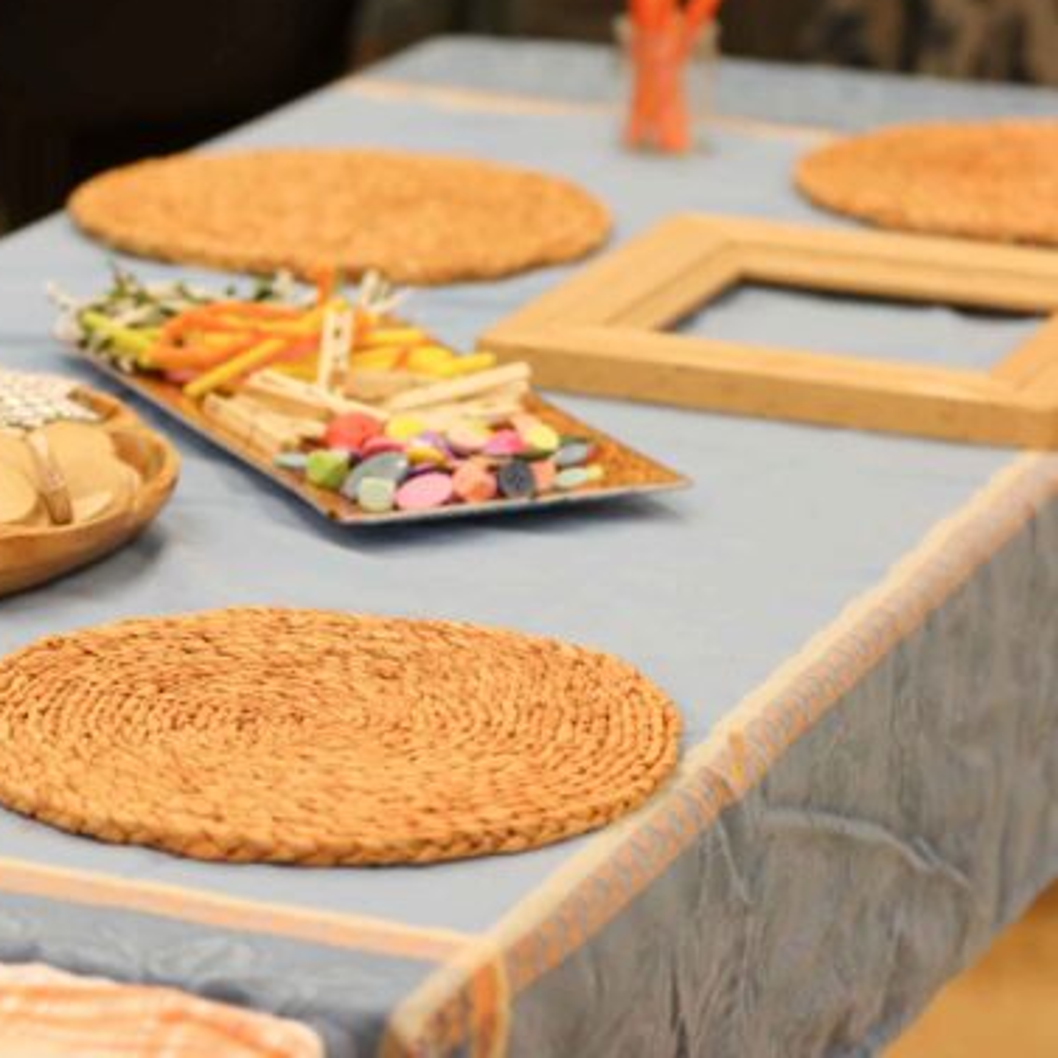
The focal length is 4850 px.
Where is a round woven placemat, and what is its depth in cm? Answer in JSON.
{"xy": [315, 739], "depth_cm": 232.1}
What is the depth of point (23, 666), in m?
2.394
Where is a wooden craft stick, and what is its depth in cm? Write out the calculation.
Position in the image: (461, 388)
Endpoints: (385, 405), (529, 371)
Span in pixels = √((529 - 385)² + (405 - 371)²) = 148 px
Actual span ≈ 8.3 cm
Depth = focal length · actual span / span in pixels = 4850 · 8.3 / 148 = 272.0 cm
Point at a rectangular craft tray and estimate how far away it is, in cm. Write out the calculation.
Position in the image: (374, 520)
Endpoints: (71, 346), (683, 486)
Span in pixels = √((683 - 71)² + (486 - 346)²) = 628 px
Actual span ≈ 34.8 cm
Depth = focal length · actual span / span in pixels = 4850 · 34.8 / 628 = 268.8 cm
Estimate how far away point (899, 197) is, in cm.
331.5
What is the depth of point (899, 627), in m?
2.530
